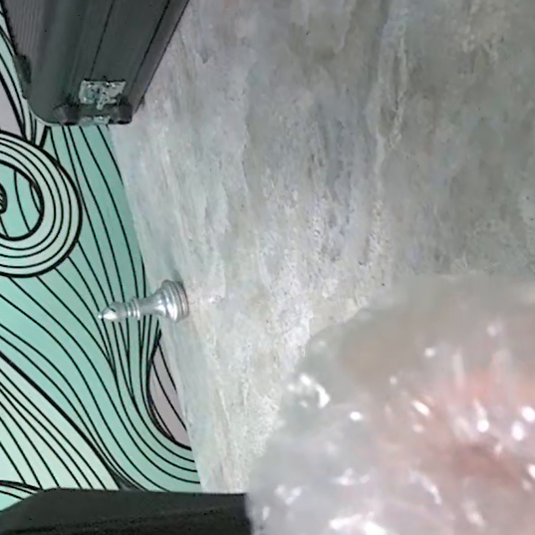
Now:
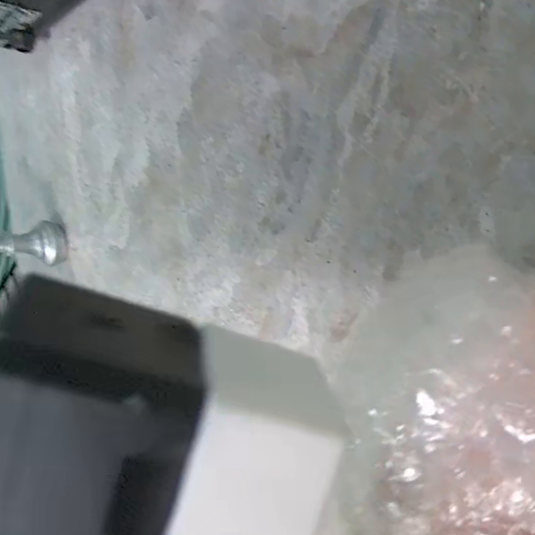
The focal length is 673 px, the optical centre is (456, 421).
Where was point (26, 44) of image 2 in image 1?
[125, 116]
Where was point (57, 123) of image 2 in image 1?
[160, 184]
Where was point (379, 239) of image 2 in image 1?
[424, 251]
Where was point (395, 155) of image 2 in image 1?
[423, 148]
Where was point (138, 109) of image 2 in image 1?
[210, 154]
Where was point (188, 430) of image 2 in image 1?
moved
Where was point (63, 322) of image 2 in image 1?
moved
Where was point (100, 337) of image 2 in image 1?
moved
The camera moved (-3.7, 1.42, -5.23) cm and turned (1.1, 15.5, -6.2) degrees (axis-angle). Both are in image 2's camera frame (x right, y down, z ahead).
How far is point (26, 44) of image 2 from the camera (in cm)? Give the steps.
Match in image 1: (125, 116)
Lens distortion: small, but non-square pixels can throw off triangulation
Depth ≈ 43.2 cm
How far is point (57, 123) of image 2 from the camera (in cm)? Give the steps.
Match in image 1: (160, 184)
Lens distortion: small, but non-square pixels can throw off triangulation
Depth ≈ 45.5 cm
